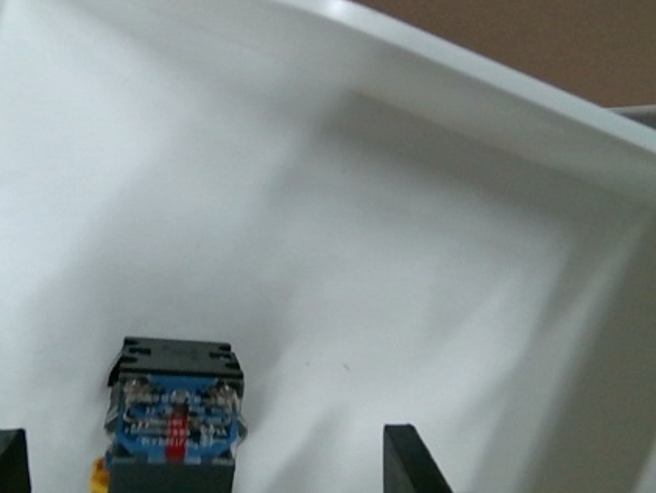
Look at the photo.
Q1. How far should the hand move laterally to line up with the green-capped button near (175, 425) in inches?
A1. 0.3 in left

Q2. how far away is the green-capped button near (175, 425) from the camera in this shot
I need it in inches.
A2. 6.4 in

